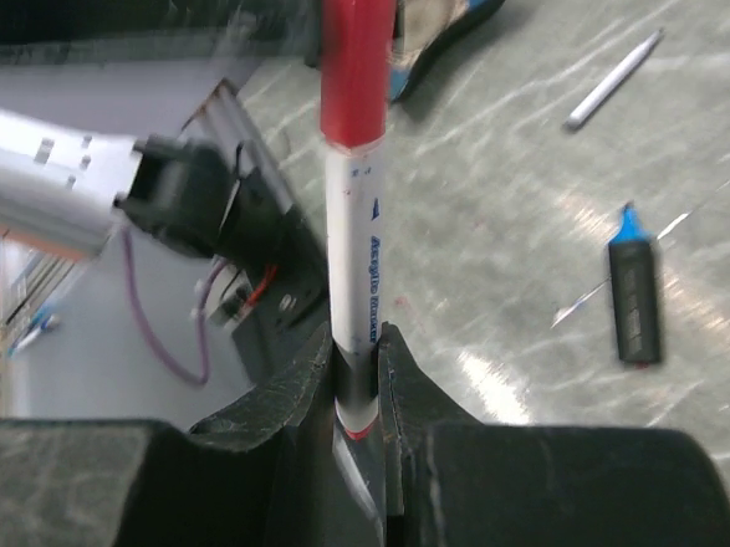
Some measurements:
Point (x=428, y=147) lies at roughly four hundred twenty-six millimetres from the camera.
Point (x=397, y=236) lies at a distance from point (x=13, y=41) of about three hundred thirty-five millimetres.
When point (x=13, y=41) and point (x=265, y=230) are compared by camera distance, the farther is point (x=265, y=230).
Point (x=100, y=300) is at a depth of six hundred seventy-eight millimetres.
